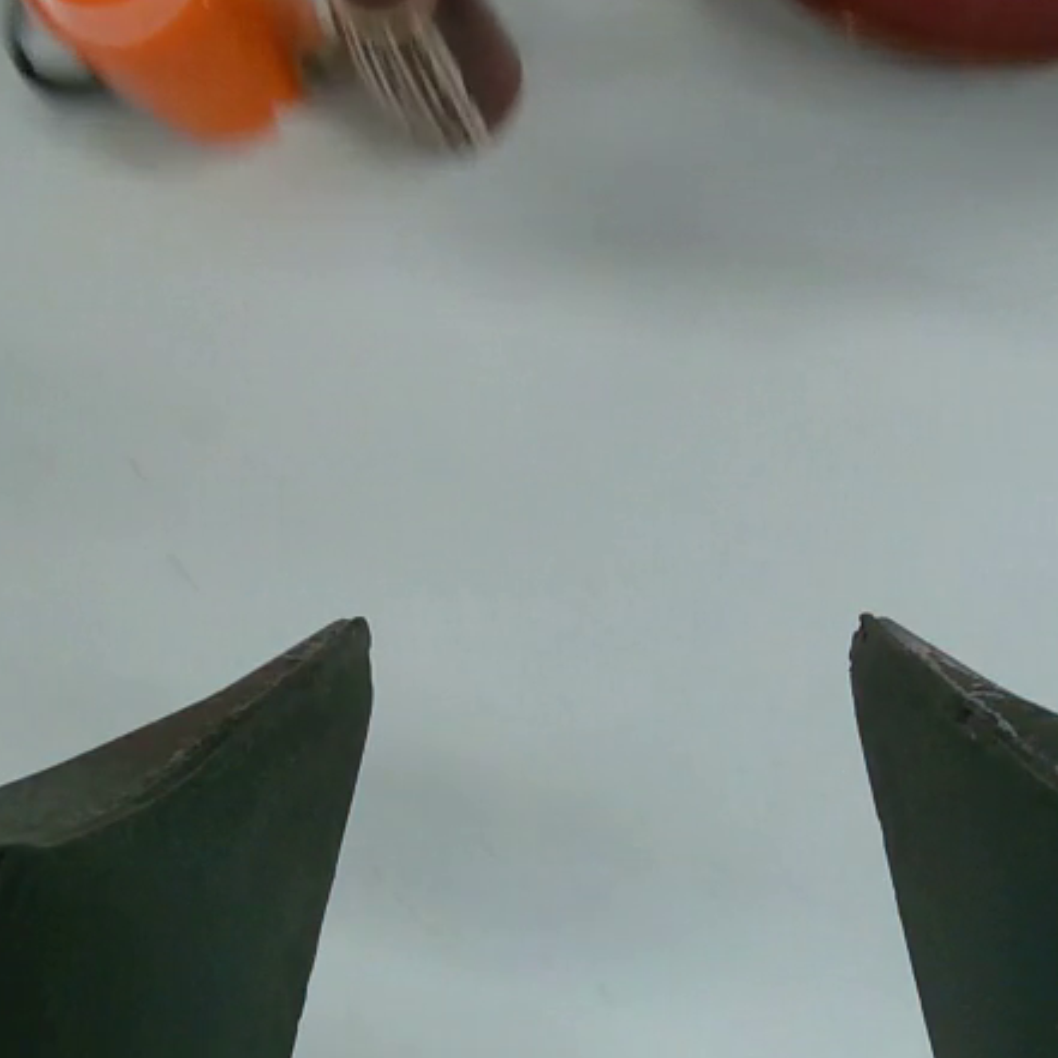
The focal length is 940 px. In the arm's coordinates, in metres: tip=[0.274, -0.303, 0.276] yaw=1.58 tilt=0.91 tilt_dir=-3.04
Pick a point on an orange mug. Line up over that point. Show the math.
Orange mug: pixel (200, 34)
Spot straight below the gripper: (687, 574)
Offset right in the image ~ -0.180 m
Offset up in the image ~ 0.207 m
Image right, in the arm's axes = (cos(yaw), sin(yaw)) = (cos(1.58), sin(1.58)) = (-0.009, 1.000)
Image up, in the arm's axes = (-sin(yaw), cos(yaw)) = (-1.000, -0.009)
Move = offset right * image right + offset up * image up = -0.180 * (-0.009, 1.000) + 0.207 * (-1.000, -0.009) = (-0.205, -0.182) m
Goal = tip + move = (0.274, -0.303) + (-0.205, -0.182) = (0.069, -0.485) m
Distance to move = sqrt((-0.205)**2 + (-0.182)**2) = 0.274 m
Already lined up (within 0.02 m)? 0.274 >= 0.02, so no
